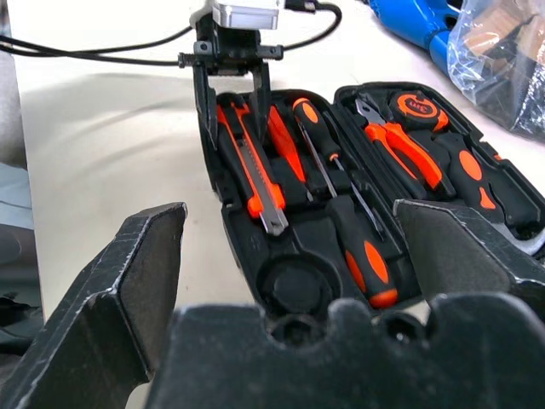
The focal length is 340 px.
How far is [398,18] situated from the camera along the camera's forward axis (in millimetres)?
508

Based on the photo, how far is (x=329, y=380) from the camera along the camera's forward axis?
1.67 inches

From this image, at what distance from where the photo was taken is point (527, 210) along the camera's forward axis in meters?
0.292

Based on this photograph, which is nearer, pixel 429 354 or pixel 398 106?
pixel 429 354

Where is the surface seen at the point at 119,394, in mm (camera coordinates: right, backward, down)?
(-28, -63, 36)

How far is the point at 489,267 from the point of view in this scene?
62 mm

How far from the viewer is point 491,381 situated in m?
0.042

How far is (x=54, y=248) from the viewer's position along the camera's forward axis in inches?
9.42

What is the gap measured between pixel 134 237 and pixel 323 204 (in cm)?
22.3

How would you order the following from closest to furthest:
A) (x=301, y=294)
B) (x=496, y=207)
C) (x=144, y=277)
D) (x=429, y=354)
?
(x=429, y=354) < (x=144, y=277) < (x=301, y=294) < (x=496, y=207)

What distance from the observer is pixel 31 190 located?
264mm

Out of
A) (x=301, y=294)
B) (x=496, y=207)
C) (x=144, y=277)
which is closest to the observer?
(x=144, y=277)

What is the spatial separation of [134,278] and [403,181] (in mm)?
279

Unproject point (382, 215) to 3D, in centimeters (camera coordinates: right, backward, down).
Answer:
(9.5, -28.0, 0.9)

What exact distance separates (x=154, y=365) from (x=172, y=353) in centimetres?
2.4

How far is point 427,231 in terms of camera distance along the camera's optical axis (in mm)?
84

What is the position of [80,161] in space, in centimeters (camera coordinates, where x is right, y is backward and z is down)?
(-16.5, -29.1, -3.7)

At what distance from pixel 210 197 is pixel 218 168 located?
0.025 meters

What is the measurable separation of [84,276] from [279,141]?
0.861 feet

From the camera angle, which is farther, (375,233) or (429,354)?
(375,233)

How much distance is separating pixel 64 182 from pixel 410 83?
1.258ft

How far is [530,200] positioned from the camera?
0.299 metres

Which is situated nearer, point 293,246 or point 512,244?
point 512,244
